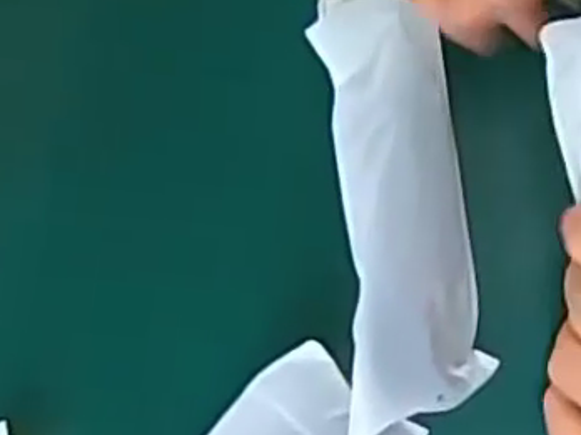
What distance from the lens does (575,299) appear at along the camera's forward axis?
310mm

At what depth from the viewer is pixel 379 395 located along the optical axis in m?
0.34

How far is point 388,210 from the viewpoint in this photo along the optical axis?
35.5cm

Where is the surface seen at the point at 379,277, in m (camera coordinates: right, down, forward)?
(0.031, 0.021, 0.351)

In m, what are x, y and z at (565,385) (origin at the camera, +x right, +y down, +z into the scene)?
(0.087, 0.054, 0.316)

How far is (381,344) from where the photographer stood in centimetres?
34.6

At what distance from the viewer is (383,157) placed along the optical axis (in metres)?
0.36

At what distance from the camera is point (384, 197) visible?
35.6cm

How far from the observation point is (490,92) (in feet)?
1.38

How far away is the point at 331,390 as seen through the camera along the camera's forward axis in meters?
0.35

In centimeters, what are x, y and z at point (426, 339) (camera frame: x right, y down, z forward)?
(4.6, 4.1, 34.5)

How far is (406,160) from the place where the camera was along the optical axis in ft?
1.17
